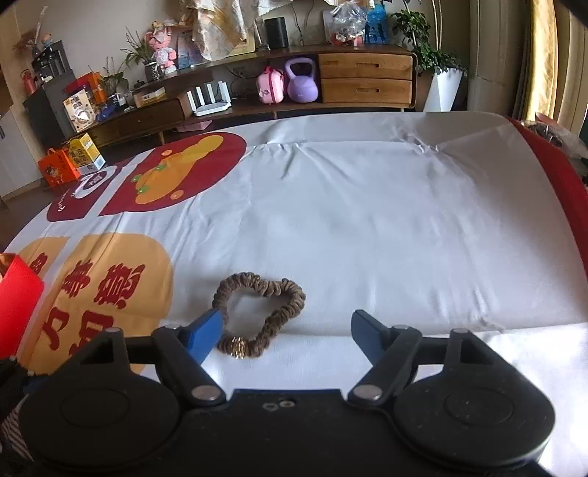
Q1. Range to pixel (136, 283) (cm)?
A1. 24.1 centimeters

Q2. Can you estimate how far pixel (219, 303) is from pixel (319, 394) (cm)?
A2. 14.8 centimeters

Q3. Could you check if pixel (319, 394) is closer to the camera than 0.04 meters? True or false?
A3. false

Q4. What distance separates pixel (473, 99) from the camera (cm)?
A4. 114.6 centimeters

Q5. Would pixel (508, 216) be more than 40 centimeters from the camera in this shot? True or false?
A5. false

